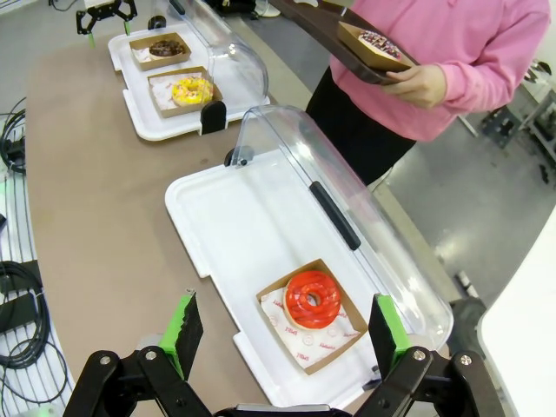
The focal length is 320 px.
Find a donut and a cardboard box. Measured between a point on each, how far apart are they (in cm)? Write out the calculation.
Donut: at (311, 284), depth ≈ 47.5 cm
Cardboard box: at (358, 321), depth ≈ 47.6 cm
Offset in the image plane ≈ 10.1 cm
Depth offset = 47.6 - 47.5 = 0.1 cm
Distance = √(offset in the image plane² + depth offset²) = √(10.1² + 0.1²) = 10.1 cm
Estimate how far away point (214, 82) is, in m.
0.69
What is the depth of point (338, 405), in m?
0.40
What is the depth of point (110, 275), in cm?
44.2
